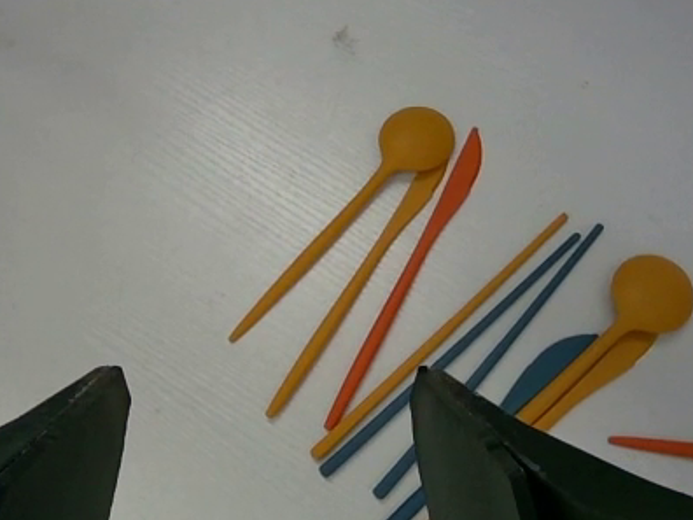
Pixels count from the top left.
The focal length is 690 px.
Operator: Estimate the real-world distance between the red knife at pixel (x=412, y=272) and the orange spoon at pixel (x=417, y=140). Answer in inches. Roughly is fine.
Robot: Roughly 3 inches.
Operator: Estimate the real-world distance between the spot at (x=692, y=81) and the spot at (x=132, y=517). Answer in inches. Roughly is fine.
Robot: Roughly 15 inches.
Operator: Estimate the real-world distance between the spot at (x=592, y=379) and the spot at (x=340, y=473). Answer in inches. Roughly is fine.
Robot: Roughly 5 inches.
